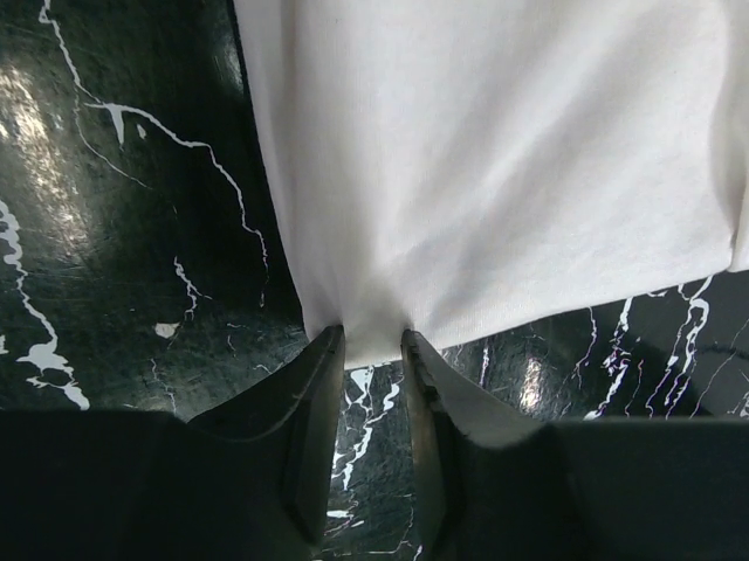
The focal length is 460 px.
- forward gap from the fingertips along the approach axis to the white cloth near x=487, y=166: 2.9 centimetres.
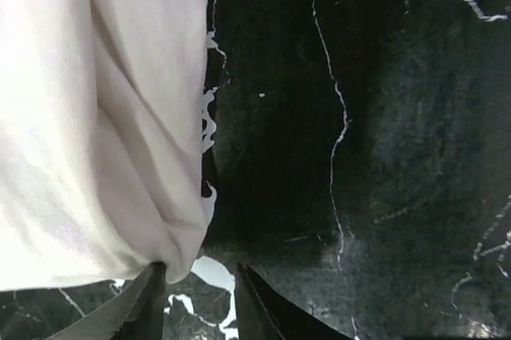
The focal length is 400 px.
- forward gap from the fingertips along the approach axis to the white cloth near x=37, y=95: 3.3 centimetres.
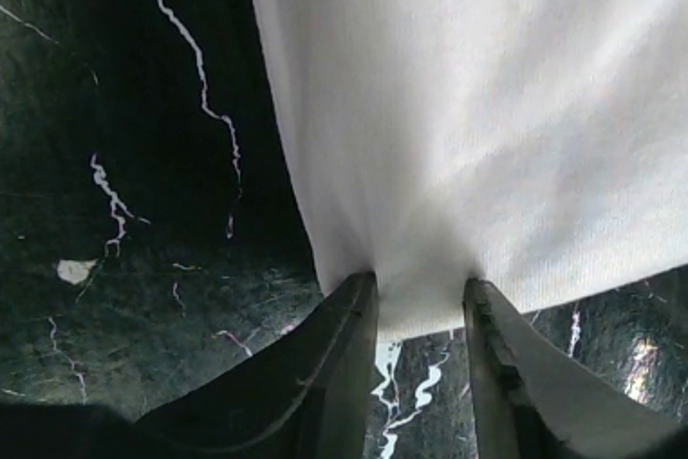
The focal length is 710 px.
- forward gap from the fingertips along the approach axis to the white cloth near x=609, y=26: 2.6 centimetres.
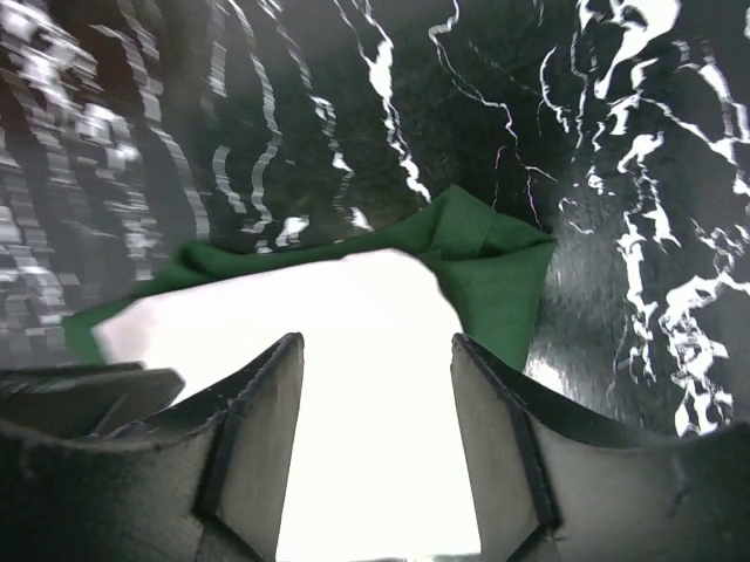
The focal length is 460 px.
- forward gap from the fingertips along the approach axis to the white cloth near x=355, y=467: 1.6 centimetres.
